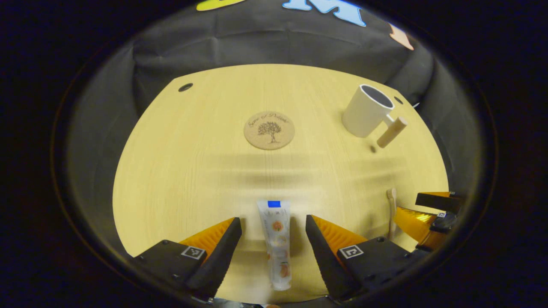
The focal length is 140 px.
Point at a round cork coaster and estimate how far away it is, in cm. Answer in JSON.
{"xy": [269, 127], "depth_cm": 24.1}
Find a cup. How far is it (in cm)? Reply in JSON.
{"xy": [370, 107], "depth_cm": 18.6}
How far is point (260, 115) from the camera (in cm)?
25.7
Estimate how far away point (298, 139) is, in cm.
23.5
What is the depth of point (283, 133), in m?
0.235
